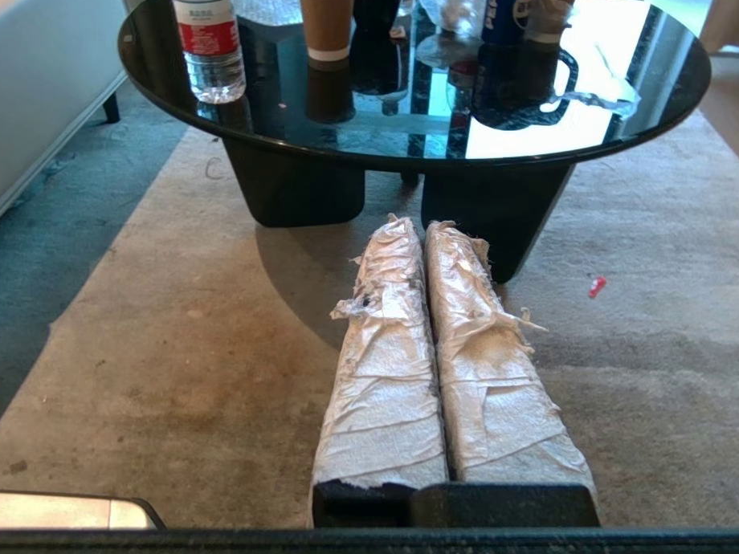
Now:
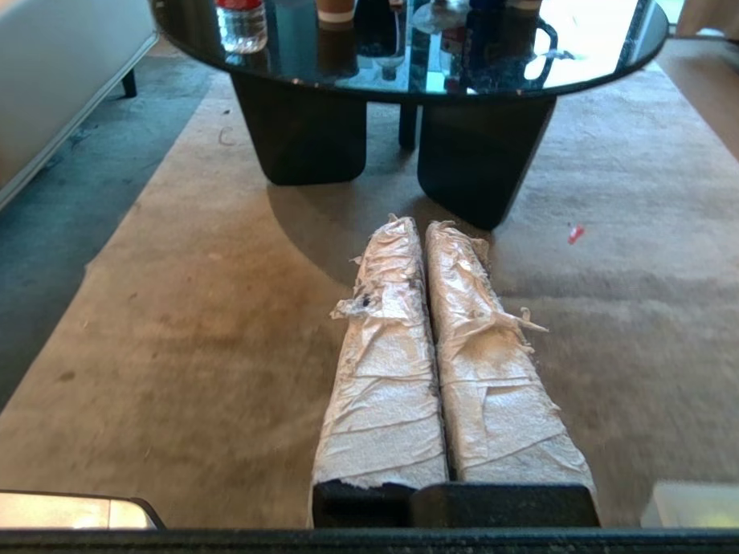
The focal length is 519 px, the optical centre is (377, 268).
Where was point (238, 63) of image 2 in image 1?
[210, 116]
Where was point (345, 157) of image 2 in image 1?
[342, 194]
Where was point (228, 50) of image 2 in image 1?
[200, 100]
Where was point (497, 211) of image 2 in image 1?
[512, 260]
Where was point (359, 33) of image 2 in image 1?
[355, 72]
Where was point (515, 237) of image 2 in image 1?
[529, 290]
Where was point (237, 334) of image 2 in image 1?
[216, 412]
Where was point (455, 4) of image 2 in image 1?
[464, 36]
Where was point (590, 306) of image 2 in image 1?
[616, 377]
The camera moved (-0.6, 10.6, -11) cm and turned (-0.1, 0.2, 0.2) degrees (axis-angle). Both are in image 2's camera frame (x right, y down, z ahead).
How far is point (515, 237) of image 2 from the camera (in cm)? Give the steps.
In image 1: (529, 290)
Lens distortion: small
Corrected for the turn = (529, 290) rotated by (0.1, -0.2, -0.2) degrees = (527, 289)
Disparity in y = 289 − 237 = 52 px
Pixels from centre = 289 − 268 = 21 px
Depth = (focal length × move down − pixels from centre × move ahead) ÷ disparity = (519 × 10.6 − 21 × (-11)) ÷ 52 = (5501.4 − (-231)) ÷ 52 = 5732.4 ÷ 52 = 110.2 cm
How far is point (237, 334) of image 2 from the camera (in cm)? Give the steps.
In image 1: (216, 412)
Lens distortion: small
Corrected for the turn = (216, 412) rotated by (0.1, -0.2, -0.2) degrees = (215, 412)
Disparity in y = 412 − 334 = 78 px
Pixels from centre = 412 − 268 = 144 px
Depth = (focal length × move down − pixels from centre × move ahead) ÷ disparity = (519 × 10.6 − 144 × (-11)) ÷ 78 = (5501.4 − (-1584)) ÷ 78 = 7085.4 ÷ 78 = 90.8 cm
